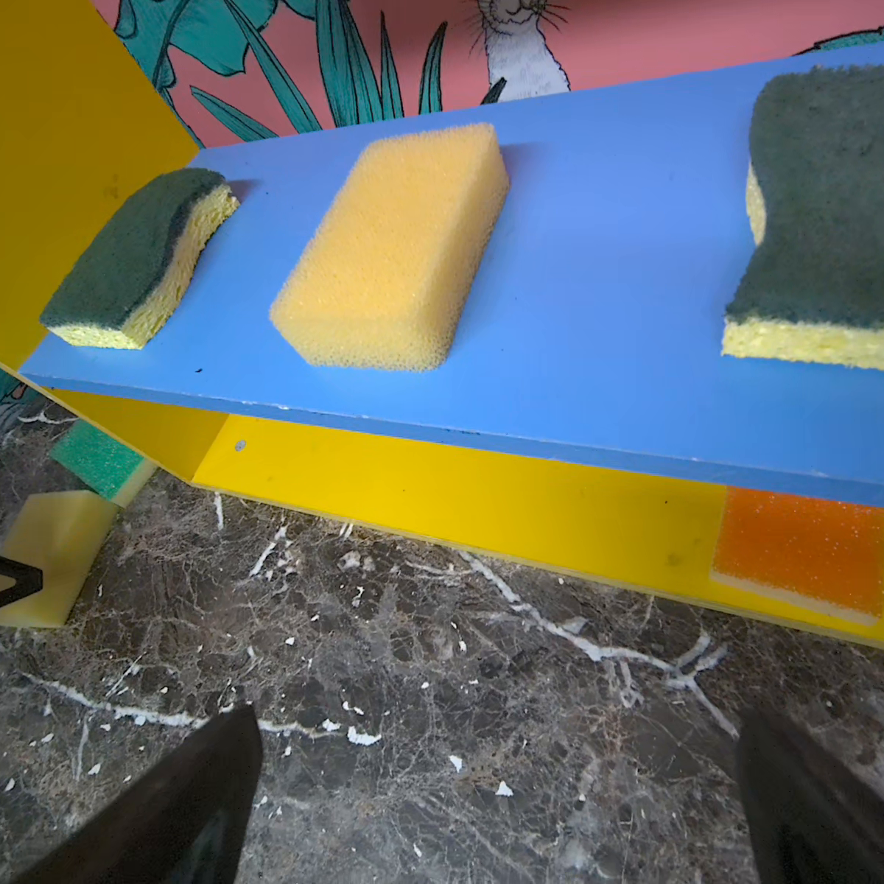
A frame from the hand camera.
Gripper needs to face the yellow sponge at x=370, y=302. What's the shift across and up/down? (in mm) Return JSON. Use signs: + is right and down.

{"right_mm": -44, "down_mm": -53}

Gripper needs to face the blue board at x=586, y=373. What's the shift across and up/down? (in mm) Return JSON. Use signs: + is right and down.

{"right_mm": 34, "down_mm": -34}

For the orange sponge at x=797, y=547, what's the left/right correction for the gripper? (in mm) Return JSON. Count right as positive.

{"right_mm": 144}

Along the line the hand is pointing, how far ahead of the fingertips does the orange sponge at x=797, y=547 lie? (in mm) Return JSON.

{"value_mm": 126}

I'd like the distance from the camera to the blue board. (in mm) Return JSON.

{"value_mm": 173}

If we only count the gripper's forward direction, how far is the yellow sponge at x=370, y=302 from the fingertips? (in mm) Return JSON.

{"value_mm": 126}

